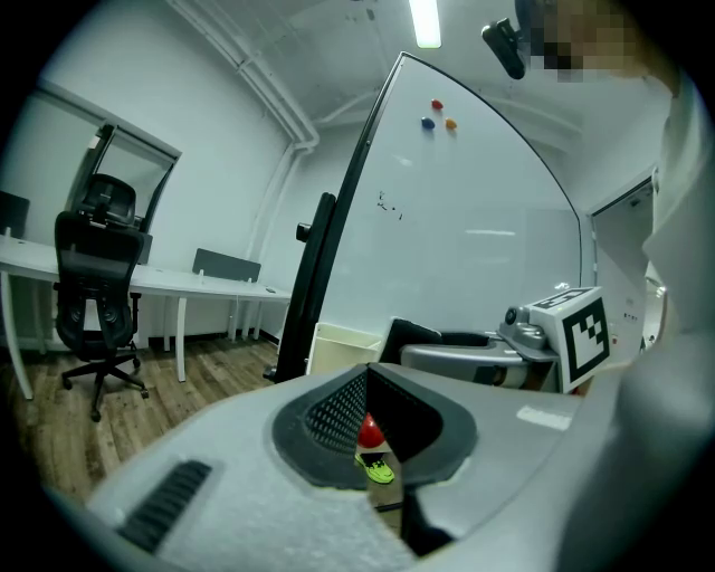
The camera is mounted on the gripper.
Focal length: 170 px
Input: between the surface at (512, 274) and the surface at (308, 134) which is further from camera
Answer in JSON.
Output: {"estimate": "surface at (308, 134)"}
Input: Please tell me whether the surface at (339, 397) or the surface at (270, 333) is farther from the camera. Answer in JSON.
Output: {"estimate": "surface at (270, 333)"}
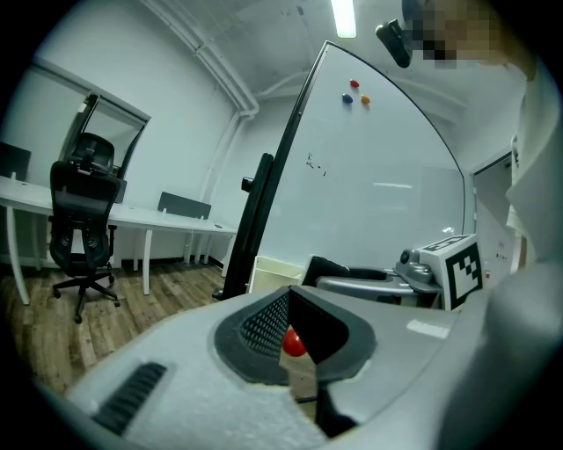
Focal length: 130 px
Input: between the surface at (241, 118) and the surface at (297, 229) which is further from camera
Answer in JSON.
Output: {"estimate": "surface at (241, 118)"}
Input: Please tell me whether the surface at (213, 257) or the surface at (303, 105) is farther from the camera. Answer in JSON.
Output: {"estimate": "surface at (213, 257)"}
